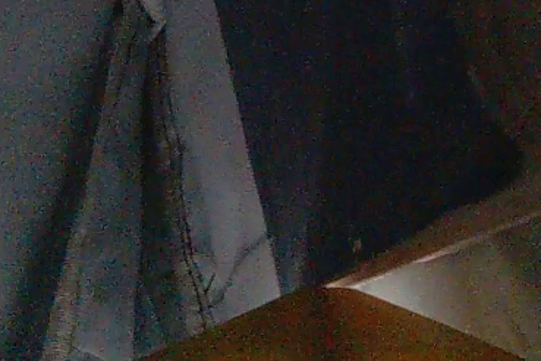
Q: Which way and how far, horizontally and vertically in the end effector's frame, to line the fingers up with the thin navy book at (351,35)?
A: 0.6 cm to the right, 2.8 cm up
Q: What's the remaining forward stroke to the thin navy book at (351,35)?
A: around 5.7 cm
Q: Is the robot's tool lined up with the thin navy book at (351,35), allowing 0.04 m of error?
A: yes
